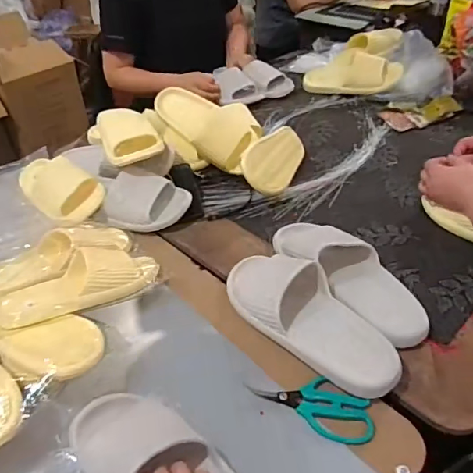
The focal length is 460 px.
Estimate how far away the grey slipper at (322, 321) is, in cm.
61.7
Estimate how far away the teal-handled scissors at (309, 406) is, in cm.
54.4
